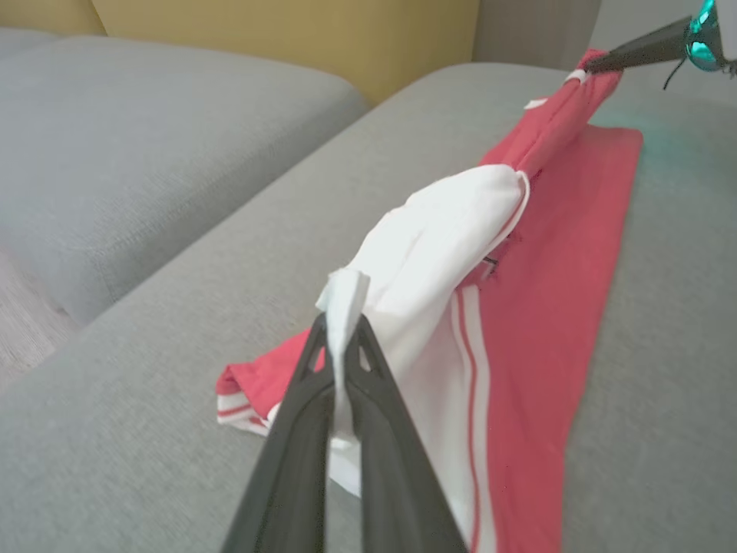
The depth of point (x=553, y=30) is 0.780 m.
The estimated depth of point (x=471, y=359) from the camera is 0.210 m.
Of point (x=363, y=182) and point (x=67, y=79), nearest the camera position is point (x=363, y=182).
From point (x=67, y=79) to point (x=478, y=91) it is 0.778 m.
